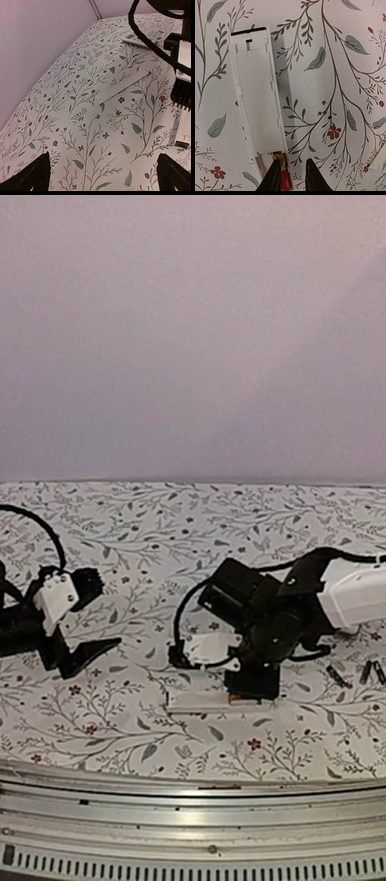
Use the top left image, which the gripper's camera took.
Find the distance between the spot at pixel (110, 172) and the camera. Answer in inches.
8.8 in.
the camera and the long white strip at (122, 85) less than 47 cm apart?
Yes.
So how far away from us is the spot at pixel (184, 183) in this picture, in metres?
0.051 m.
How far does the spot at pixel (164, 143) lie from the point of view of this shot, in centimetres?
21.3 cm.
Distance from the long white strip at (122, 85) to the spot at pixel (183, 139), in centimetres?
20.3 cm.
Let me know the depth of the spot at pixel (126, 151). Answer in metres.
0.237 m.
